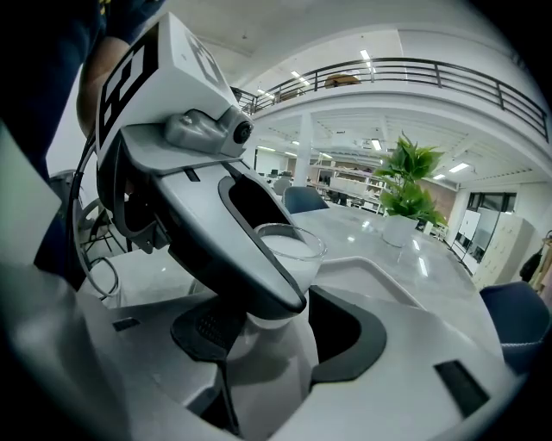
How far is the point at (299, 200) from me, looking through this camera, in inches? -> The point at (299, 200) sits about 27.0in away.
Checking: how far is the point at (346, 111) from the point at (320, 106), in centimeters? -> Just about 55.8cm.
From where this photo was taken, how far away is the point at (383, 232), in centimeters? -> Around 36.5cm.
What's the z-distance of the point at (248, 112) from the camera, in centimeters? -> 387.3cm, roughly.
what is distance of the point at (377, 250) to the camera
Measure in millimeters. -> 292mm or so.
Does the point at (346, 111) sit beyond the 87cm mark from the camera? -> Yes
